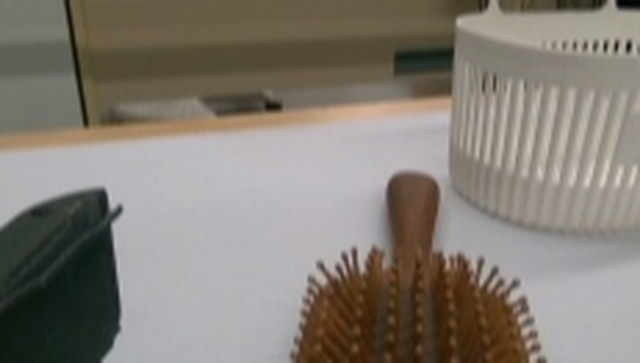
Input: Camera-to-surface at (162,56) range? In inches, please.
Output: 57.2 in.
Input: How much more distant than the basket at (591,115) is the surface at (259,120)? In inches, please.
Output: 10.3 in.
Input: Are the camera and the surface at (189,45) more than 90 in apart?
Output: No.
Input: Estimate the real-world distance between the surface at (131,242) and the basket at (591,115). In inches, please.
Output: 9.5 in.
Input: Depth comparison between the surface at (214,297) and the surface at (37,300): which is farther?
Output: The surface at (214,297).
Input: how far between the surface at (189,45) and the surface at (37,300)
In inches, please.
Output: 57.4 in.
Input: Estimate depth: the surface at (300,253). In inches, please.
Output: 12.2 in.
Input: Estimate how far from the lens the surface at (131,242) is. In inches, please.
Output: 12.4 in.
